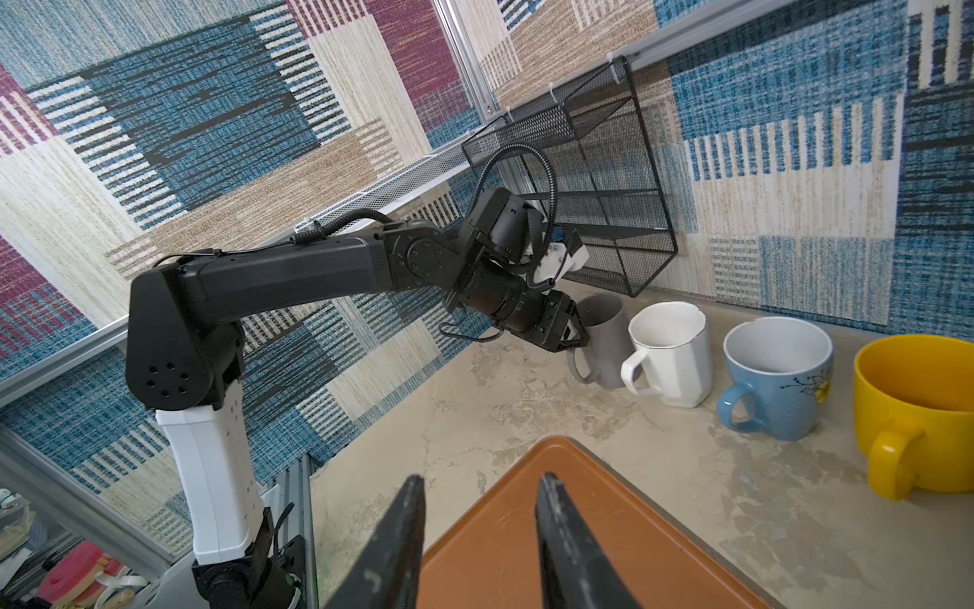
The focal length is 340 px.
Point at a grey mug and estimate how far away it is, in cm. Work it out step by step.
Pixel: (606, 360)
Edge pixels: (593, 381), (613, 295)
Apparent span = √((613 − 593)² + (381 − 295)²) = 88 px
True span ≈ 12.6 cm
Depth = focal length × true span ÷ apparent span = 340 × 12.6 ÷ 88 = 48.7 cm
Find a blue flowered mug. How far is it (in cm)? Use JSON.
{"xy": [776, 349], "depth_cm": 37.0}
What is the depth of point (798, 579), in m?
0.28
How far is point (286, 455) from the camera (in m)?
0.75
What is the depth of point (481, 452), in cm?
53.8
